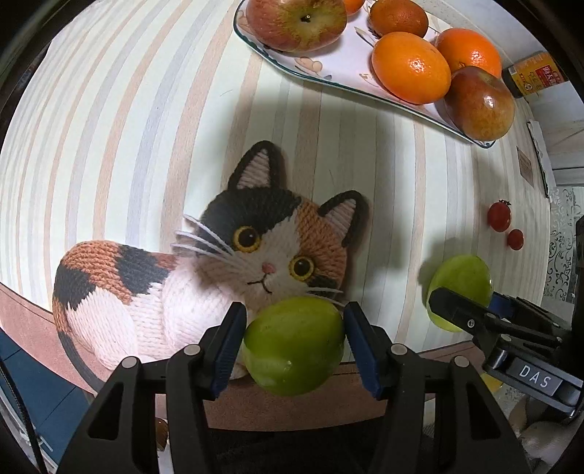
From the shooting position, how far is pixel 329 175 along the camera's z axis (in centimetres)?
14.0

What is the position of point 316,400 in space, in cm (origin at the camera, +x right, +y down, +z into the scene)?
(1.9, 12.6, 15.3)

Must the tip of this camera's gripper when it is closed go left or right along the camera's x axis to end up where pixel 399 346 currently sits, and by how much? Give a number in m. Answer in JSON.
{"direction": "right", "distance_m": 0.042}

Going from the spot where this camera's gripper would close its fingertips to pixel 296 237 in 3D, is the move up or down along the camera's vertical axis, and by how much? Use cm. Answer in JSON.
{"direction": "up", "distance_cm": 4.1}

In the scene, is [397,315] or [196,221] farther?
[397,315]

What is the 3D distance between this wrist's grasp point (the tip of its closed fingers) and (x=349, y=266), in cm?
4.6

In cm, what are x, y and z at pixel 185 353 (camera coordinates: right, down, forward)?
(-4.1, 4.0, 7.1)

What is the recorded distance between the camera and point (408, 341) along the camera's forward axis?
0.162 meters

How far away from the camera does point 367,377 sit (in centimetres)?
7.4

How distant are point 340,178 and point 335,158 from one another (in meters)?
0.014

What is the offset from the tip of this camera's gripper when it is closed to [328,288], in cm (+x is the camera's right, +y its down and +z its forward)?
(2.3, -0.7, 1.5)

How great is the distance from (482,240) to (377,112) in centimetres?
16.4

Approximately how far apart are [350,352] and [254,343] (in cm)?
8.7

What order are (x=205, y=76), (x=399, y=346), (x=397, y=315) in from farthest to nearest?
(x=397, y=315), (x=205, y=76), (x=399, y=346)

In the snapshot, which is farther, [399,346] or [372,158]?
[372,158]

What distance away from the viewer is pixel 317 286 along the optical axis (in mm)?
144

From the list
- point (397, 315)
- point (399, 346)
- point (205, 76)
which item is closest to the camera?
point (399, 346)

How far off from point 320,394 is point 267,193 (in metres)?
0.158

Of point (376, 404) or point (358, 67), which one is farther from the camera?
point (376, 404)

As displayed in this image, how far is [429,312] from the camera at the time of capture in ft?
0.465

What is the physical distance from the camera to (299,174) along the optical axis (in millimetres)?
137

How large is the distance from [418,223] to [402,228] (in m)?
0.016

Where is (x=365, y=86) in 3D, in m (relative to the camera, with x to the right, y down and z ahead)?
(0.053, -0.118, 0.127)

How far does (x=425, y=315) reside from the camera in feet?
0.533

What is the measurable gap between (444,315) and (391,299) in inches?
1.80

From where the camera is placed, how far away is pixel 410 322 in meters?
0.160

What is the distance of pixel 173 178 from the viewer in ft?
0.406
